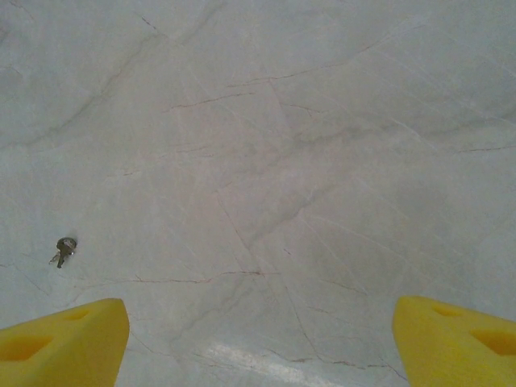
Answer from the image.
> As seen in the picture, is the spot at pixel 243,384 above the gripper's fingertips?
no
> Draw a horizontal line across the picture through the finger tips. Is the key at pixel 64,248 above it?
yes
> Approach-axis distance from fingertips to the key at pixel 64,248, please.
14.6 cm
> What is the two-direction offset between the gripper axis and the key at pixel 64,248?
16.0 cm left; 8.3 cm down
